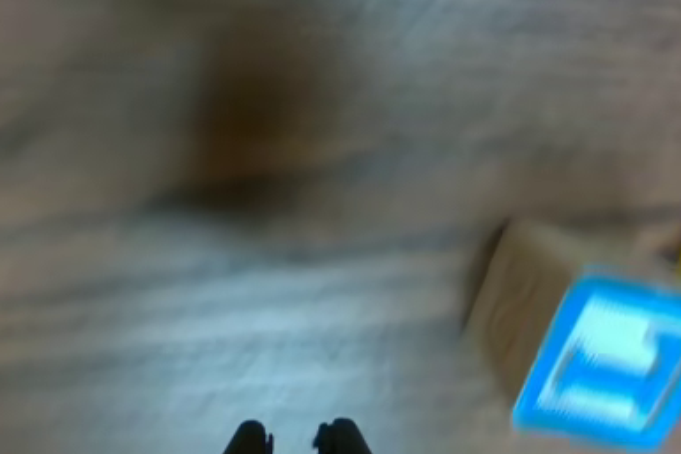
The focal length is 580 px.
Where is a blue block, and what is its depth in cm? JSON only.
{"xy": [634, 336], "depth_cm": 9.6}
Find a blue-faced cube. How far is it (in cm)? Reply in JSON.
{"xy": [595, 332], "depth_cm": 9.6}
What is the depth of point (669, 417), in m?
0.101
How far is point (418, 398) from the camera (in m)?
0.137
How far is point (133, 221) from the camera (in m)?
0.120
